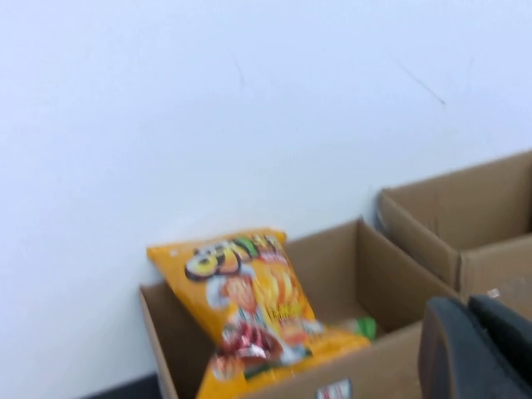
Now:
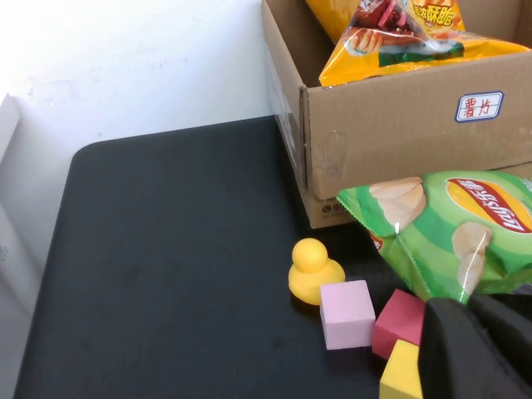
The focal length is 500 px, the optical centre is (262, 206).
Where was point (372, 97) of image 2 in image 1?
out of view
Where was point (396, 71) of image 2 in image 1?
[261, 384]
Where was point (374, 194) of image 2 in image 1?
out of view
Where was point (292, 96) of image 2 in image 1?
out of view
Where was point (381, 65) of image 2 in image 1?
[247, 380]
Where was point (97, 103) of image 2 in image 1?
out of view
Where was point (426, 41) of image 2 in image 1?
[281, 353]
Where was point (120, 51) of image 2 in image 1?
[2, 354]
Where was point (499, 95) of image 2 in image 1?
[347, 381]
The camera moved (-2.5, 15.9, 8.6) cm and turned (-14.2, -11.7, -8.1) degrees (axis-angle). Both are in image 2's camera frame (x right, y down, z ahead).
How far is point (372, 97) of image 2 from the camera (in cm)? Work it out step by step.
In image 1: out of view, so can't triangulate
Estimated depth ≈ 40.0 cm
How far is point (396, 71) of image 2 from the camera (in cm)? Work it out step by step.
In image 1: (261, 384)
Lens distortion: small
Without the rotation = (261, 384) rotated by (14.2, 11.7, 8.1) degrees = (346, 260)
Shift in y = 260 - 71 = 189 px
Pixels from centre = 260 - 206 = 54 px
Depth = (focal length · move down - pixels from centre · move ahead) / shift = (500 · 15.9 - 54 · 8.6) / 189 = (7950 - 464.4) / 189 = 7485.6 / 189 = 39.6 cm
